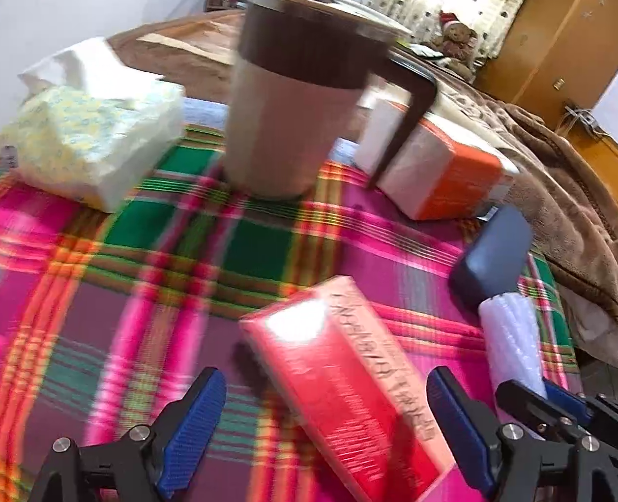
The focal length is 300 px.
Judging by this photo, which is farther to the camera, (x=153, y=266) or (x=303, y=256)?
(x=303, y=256)

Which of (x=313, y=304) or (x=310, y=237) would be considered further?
(x=310, y=237)

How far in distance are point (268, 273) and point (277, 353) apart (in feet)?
0.197

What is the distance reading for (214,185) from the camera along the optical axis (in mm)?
201

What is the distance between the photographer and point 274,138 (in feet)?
0.533

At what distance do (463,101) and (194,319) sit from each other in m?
1.287

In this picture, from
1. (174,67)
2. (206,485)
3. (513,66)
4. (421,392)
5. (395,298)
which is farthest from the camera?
(513,66)

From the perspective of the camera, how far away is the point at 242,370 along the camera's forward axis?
12.9cm

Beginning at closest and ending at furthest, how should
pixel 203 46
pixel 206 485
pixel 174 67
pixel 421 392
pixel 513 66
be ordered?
pixel 206 485 < pixel 421 392 < pixel 174 67 < pixel 203 46 < pixel 513 66

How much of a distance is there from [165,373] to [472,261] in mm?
199

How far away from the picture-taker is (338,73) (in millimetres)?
132

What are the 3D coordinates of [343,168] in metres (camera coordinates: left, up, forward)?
(-0.029, 0.071, 0.253)

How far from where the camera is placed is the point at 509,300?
0.148 metres

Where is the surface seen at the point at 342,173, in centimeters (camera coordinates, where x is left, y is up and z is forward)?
(-2.8, 6.6, 24.8)

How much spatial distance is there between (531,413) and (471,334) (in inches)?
3.09

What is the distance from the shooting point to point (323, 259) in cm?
18.4

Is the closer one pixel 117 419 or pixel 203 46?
pixel 117 419

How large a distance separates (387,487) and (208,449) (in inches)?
2.99

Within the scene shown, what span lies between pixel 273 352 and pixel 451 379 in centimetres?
6.9

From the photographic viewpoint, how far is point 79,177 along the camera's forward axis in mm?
131

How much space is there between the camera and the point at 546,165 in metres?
0.927

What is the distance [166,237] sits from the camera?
16.3cm

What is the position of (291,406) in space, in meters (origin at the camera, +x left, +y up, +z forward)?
(0.008, -0.062, 0.110)
